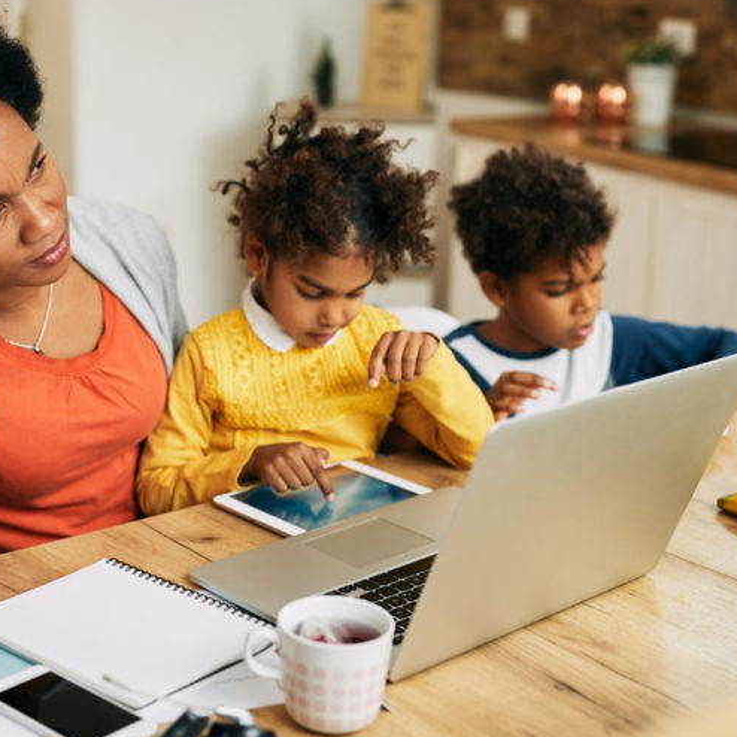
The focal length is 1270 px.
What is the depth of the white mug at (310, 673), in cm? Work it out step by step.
Edge pixels: (243, 658), (391, 658)
Real size ~ 11.1 cm
Size in the image = 391 - 243 = 148 px
Distance = focal length * real size / size in the image = 1270 * 11.1 / 148 = 95.2 cm
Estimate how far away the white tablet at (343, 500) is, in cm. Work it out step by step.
Edge pixels: (213, 501), (428, 489)
Real size ~ 24.1 cm
Size in the image = sqrt((428 - 213)**2 + (501 - 489)**2) = 215 px
Distance = focal length * real size / size in the image = 1270 * 24.1 / 215 = 142.4 cm
